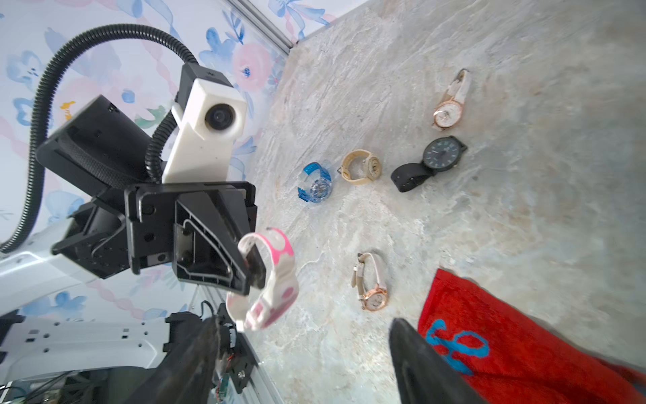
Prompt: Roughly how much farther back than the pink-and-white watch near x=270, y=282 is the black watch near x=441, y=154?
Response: 157 millimeters behind.

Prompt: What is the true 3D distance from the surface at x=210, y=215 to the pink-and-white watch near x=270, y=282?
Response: They're about 69 millimeters apart.

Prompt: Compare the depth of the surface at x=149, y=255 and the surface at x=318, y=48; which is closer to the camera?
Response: The surface at x=149, y=255 is closer to the camera.

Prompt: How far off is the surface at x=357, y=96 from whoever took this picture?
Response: The surface at x=357, y=96 sits about 425 millimeters away.

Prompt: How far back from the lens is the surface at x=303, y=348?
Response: Looks like 357 millimeters.

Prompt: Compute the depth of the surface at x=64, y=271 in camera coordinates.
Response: Approximately 224 millimeters.

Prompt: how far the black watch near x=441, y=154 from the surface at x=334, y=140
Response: Looks like 209 millimeters.

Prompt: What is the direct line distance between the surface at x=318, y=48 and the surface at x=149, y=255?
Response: Estimated: 607 millimeters.

